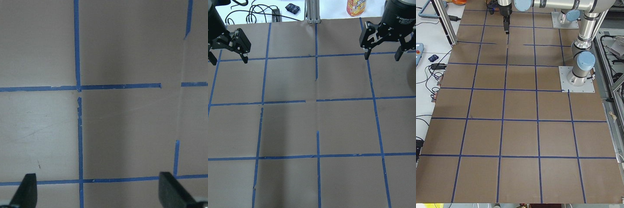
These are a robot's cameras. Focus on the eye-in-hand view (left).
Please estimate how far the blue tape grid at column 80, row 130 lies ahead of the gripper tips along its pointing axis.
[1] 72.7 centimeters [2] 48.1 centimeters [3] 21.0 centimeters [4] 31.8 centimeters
4
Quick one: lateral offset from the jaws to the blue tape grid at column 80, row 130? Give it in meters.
left 0.017 meters
